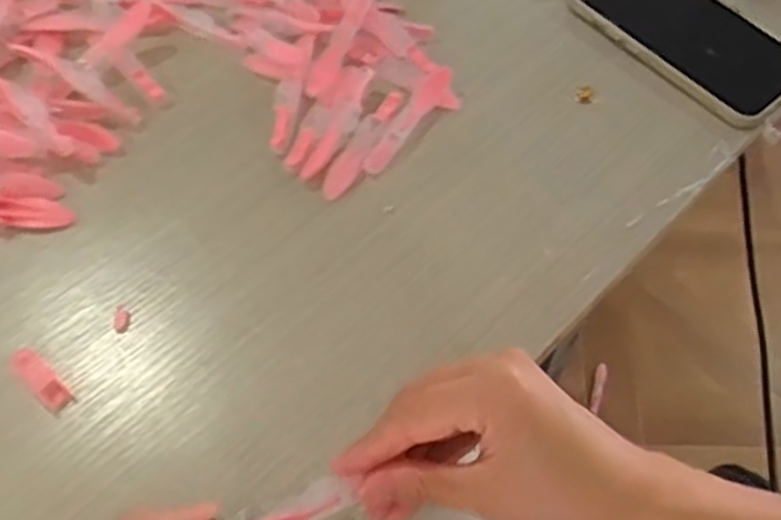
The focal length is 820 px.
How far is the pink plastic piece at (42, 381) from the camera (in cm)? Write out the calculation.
Edges: (17, 351), (66, 408)
Real size ≈ 3.4 cm
Size in the image = √((66 - 17)² + (408 - 351)²) = 75 px
Depth = focal length · real size / size in the image = 820 · 3.4 / 75 = 37.2 cm
